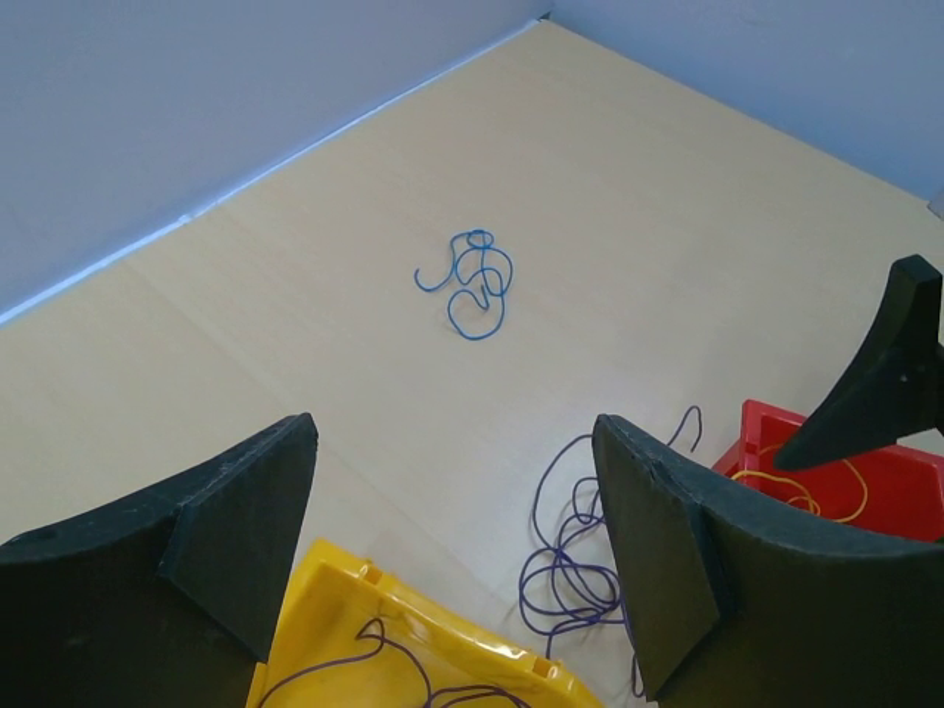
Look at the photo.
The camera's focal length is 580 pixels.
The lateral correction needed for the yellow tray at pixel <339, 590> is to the left.
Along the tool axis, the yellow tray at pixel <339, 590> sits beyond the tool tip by 1.6 cm.
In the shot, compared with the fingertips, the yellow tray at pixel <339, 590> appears lower.
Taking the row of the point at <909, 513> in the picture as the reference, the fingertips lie above it.
